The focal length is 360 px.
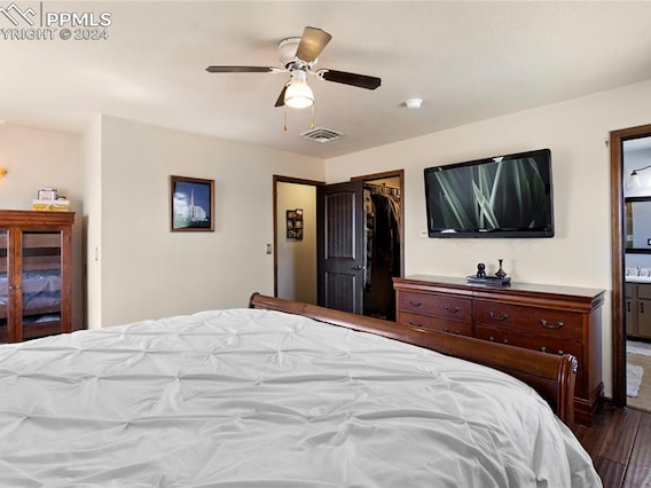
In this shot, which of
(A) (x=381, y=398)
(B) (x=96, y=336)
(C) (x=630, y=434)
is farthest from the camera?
(C) (x=630, y=434)

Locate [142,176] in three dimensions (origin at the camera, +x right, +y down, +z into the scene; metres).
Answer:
(-1.74, -0.64, 3.46)

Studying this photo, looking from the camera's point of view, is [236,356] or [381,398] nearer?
[381,398]

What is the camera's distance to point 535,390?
129 cm

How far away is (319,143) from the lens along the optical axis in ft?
13.8

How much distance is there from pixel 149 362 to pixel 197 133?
2.93m

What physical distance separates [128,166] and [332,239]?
2421mm

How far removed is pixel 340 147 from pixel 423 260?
5.49 feet

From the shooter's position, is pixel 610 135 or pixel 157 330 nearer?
pixel 157 330

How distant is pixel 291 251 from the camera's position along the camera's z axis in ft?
18.6

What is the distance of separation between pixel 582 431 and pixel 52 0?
12.7ft

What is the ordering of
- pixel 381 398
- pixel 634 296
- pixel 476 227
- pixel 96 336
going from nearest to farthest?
pixel 381 398 → pixel 96 336 → pixel 476 227 → pixel 634 296

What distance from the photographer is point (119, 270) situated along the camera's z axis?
10.9 ft

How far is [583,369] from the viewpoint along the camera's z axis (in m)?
2.41

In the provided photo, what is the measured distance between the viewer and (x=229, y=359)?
4.82 feet

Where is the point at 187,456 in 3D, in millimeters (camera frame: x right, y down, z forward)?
(-312, 481, 822)

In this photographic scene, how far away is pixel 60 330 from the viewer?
345cm

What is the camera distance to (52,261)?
341 cm

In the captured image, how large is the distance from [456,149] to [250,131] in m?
2.11

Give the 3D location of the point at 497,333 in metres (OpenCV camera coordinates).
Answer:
(1.36, 0.71, 2.80)

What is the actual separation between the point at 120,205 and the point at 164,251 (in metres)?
0.57

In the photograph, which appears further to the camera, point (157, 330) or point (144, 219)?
point (144, 219)

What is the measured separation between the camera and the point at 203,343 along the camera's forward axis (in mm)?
1704
